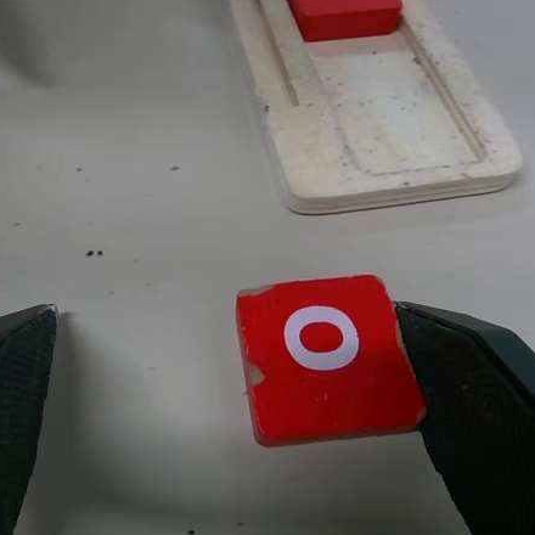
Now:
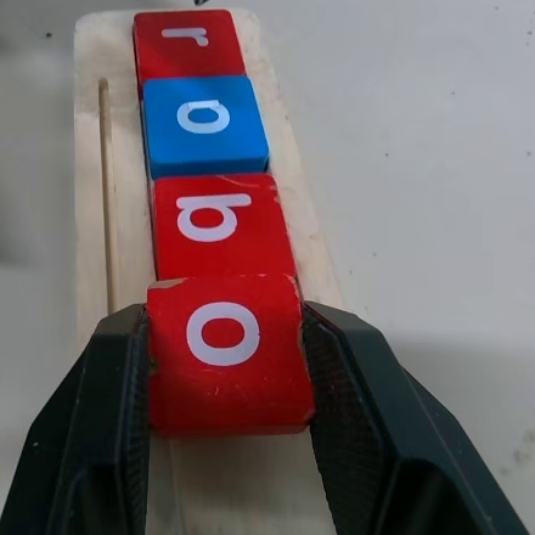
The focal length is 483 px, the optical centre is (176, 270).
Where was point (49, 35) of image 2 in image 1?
out of view
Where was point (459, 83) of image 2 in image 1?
out of view
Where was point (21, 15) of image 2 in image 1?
out of view
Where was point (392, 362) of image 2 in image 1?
on the gripper
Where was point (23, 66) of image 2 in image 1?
out of view
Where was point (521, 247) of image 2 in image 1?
out of view
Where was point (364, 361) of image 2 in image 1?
on the gripper
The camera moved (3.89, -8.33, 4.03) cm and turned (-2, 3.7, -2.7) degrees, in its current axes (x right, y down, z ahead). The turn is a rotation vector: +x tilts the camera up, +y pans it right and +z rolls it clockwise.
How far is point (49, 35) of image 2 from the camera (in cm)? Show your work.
Match in image 1: out of view, so can't triangulate
Estimated depth ≈ 15.7 cm
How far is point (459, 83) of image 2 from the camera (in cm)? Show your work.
Match in image 1: out of view, so can't triangulate
Estimated depth ≈ 15.4 cm
